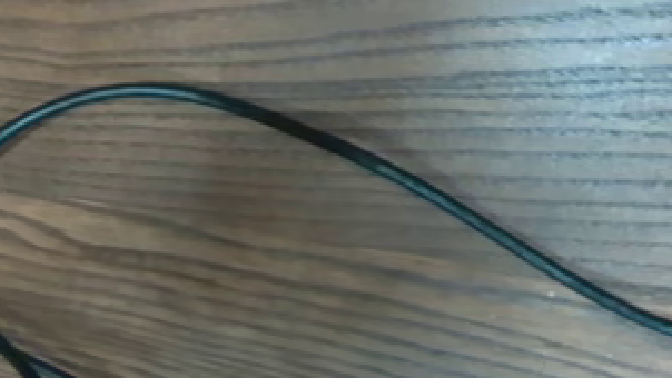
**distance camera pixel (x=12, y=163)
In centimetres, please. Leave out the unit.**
25.2

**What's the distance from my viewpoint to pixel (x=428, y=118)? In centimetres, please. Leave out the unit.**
23.0

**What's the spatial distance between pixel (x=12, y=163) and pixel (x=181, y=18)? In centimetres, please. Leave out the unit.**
7.9

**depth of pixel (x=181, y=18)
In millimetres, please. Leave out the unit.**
237

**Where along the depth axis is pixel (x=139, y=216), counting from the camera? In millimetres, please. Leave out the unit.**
247

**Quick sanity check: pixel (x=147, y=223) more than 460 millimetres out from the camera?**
No.

